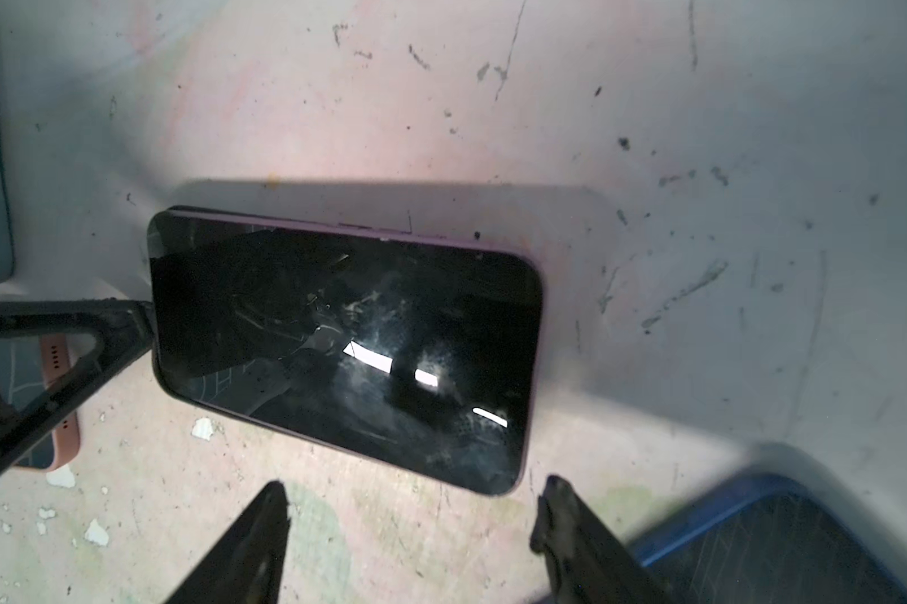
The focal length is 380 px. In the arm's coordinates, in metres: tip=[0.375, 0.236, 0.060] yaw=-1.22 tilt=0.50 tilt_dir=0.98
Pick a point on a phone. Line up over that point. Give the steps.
Phone: pixel (359, 339)
Going straight down, the gripper lands at: (428, 448)
Error right in the image ≈ -0.022 m
Error up in the image ≈ 0.030 m
Image right, in the arm's axes = (cos(yaw), sin(yaw)) = (cos(-1.22), sin(-1.22)) = (0.344, -0.939)
Image up, in the arm's axes = (-sin(yaw), cos(yaw)) = (0.939, 0.344)
Move = error right · image right + error up · image up = -0.022 · (0.344, -0.939) + 0.030 · (0.939, 0.344) = (0.021, 0.031) m
Target = tip + move = (0.375, 0.236) + (0.021, 0.031) = (0.396, 0.267) m
Distance to move = √(0.021² + 0.031²) = 0.037 m
Lined up to begin with (within 0.02 m)? 0.037 ≥ 0.02, so no
